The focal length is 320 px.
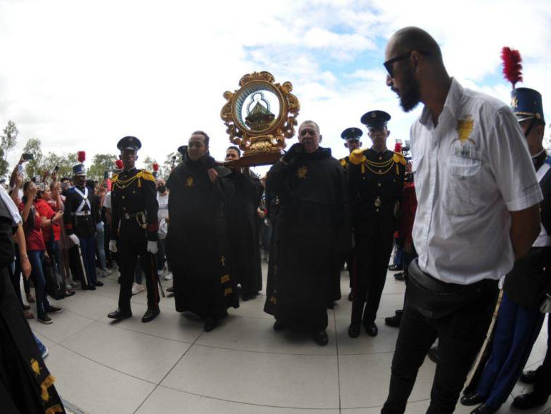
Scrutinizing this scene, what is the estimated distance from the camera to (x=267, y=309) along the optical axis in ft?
12.1

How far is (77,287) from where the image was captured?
5543 millimetres

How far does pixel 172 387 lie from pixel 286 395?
3.10 ft

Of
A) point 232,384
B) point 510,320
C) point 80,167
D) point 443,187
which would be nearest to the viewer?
point 443,187

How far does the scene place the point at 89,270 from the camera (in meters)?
5.48

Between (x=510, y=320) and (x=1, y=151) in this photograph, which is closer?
(x=510, y=320)

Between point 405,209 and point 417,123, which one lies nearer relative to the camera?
point 417,123

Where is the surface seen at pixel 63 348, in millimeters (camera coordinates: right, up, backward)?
(-2237, -1490, -3395)

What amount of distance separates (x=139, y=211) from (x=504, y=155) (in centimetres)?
387

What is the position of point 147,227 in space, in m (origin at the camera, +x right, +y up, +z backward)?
(-1.58, -0.25, -3.98)

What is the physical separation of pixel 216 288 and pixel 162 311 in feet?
3.38

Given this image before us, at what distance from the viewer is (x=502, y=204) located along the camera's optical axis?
129 cm

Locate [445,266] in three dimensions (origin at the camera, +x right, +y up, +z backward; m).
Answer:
(0.74, -0.26, -1.39)

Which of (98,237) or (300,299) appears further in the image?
(98,237)

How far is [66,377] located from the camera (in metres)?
2.85

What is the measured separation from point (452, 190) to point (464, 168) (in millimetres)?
99

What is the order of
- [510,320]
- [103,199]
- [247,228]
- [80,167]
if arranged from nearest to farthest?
[510,320], [247,228], [80,167], [103,199]

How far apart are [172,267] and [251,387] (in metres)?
1.91

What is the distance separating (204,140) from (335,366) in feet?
9.16

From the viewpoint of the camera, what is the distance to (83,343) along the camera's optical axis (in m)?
3.48

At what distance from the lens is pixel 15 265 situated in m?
3.59

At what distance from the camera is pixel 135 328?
3.79 m

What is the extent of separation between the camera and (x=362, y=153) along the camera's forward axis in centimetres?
342
